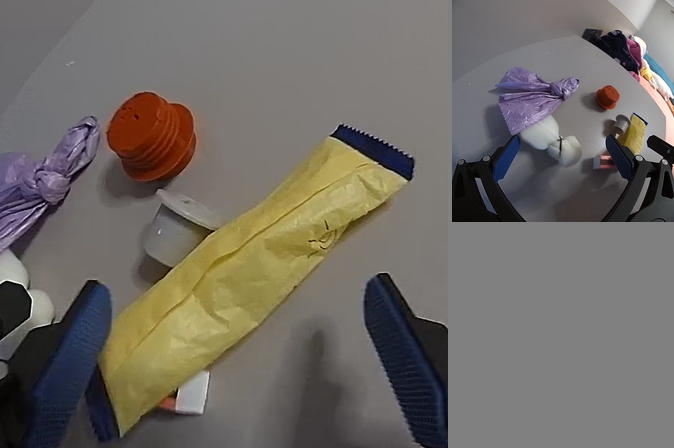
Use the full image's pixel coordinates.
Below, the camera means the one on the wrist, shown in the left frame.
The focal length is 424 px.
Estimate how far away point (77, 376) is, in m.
0.087
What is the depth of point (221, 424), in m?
0.145
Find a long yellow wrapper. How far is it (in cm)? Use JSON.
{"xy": [257, 257], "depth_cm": 14.1}
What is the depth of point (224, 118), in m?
0.219
